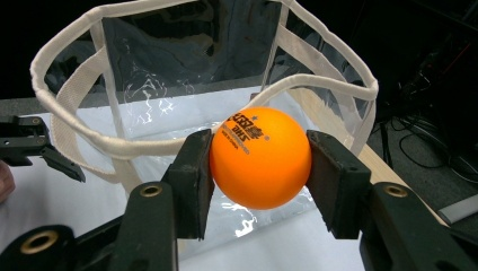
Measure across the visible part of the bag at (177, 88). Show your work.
Actual size ≈ 24.4 cm
Endpoints: (47, 110), (358, 58)
Size in pixels = √((358 - 47)² + (110 - 58)²) = 315 px
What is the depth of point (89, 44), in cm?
22.7
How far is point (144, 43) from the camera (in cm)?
30.7
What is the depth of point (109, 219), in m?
0.291
